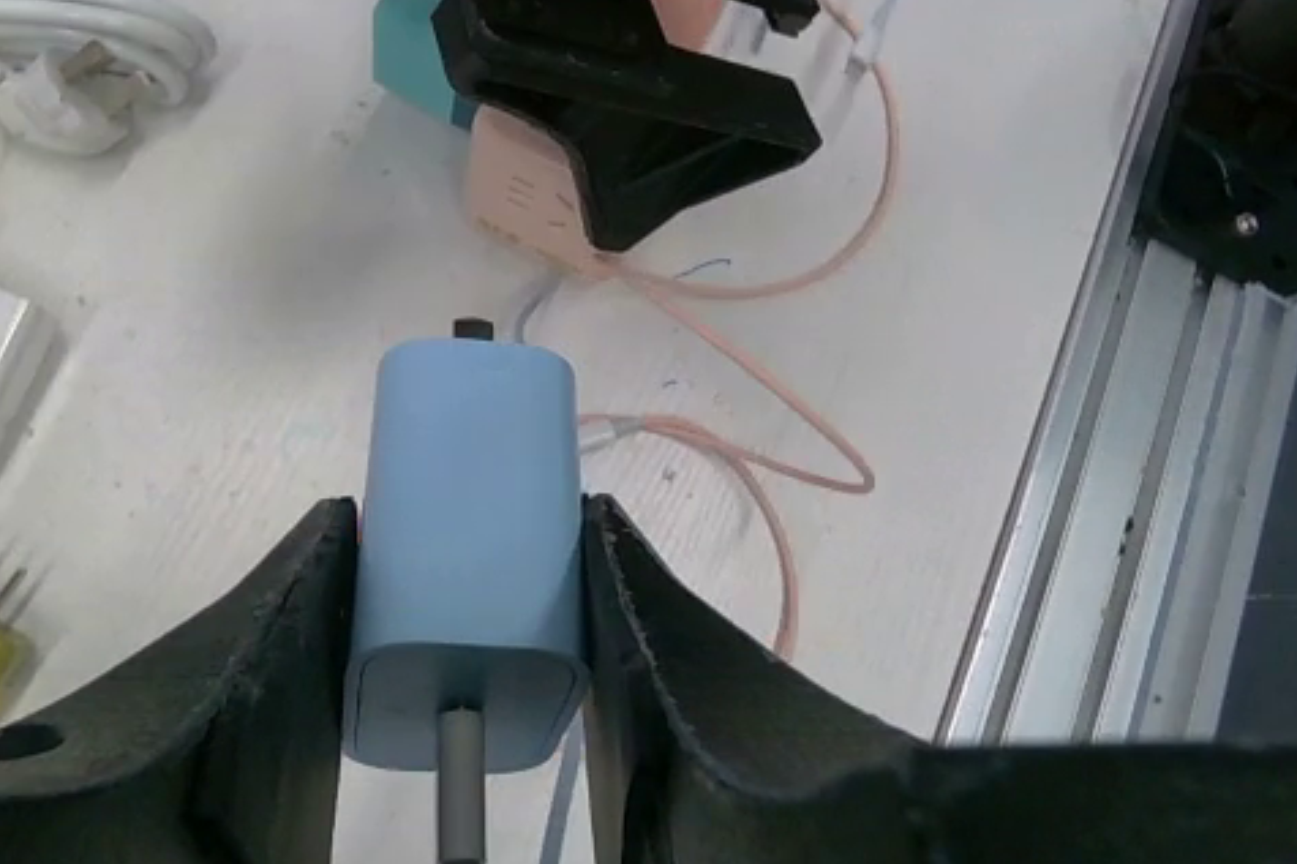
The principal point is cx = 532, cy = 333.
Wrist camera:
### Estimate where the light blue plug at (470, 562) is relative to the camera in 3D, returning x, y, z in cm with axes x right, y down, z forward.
-0.7, 2.6, 12.1

